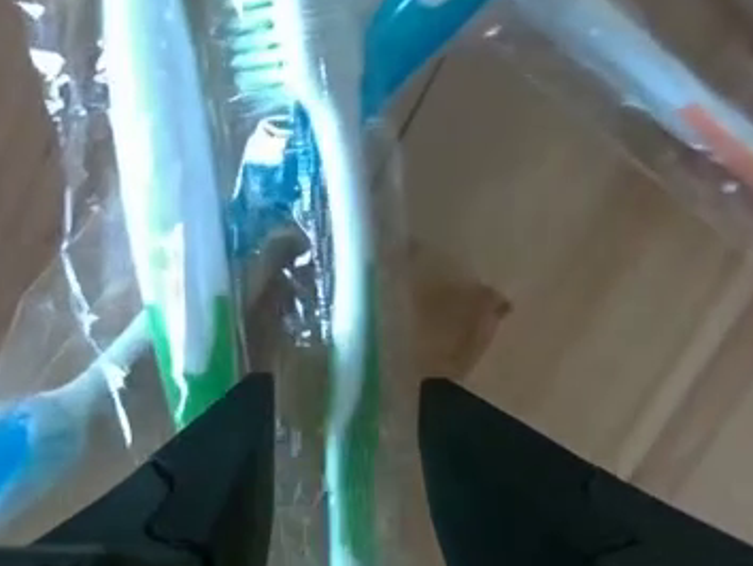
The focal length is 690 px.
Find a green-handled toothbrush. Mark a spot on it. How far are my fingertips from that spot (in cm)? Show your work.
Where the fingertips would meet: pixel (344, 413), depth ≈ 11.0 cm
Green-handled toothbrush: pixel (160, 124), depth ≈ 9.5 cm
Forward = object depth − fingertip depth = 9.5 − 11.0 = -1.5 cm
Right of the fingertips ≈ -2.7 cm
Down from the fingertips ≈ -4.2 cm
Straight-line distance = √(forward² + right² + down²) = √((-1.5)² + (-2.7)² + (-4.2)²) = 5.2 cm
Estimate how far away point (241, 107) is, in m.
0.10
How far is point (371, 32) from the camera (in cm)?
9.7
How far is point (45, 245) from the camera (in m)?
0.11
